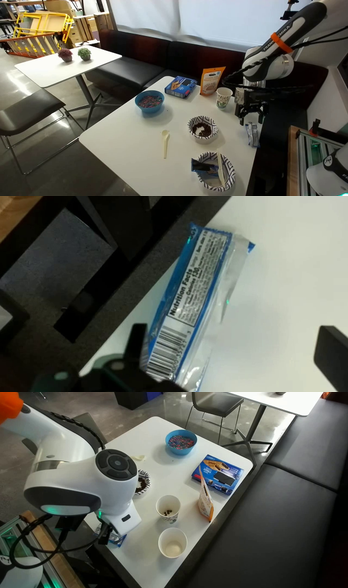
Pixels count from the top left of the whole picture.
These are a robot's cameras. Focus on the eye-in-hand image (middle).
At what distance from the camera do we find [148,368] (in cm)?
19.3

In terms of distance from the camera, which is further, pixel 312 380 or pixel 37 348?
pixel 37 348

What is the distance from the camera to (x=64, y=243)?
997mm

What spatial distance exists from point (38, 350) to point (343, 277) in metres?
0.925

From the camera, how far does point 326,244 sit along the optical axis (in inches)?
9.29

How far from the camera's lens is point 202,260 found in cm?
21.0

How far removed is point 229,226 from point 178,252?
2.465 ft

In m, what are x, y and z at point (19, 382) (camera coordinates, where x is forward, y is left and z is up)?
(0.753, 0.375, -0.216)

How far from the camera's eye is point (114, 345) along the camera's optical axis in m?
0.226

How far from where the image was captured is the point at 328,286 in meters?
0.233

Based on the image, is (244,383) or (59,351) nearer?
(244,383)

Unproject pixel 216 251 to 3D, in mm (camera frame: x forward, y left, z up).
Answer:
(213, -29, 28)

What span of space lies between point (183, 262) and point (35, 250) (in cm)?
90.7

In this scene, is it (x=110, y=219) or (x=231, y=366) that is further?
(x=110, y=219)

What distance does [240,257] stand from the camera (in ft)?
0.705

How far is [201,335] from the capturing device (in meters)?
0.197

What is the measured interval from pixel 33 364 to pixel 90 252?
389 millimetres
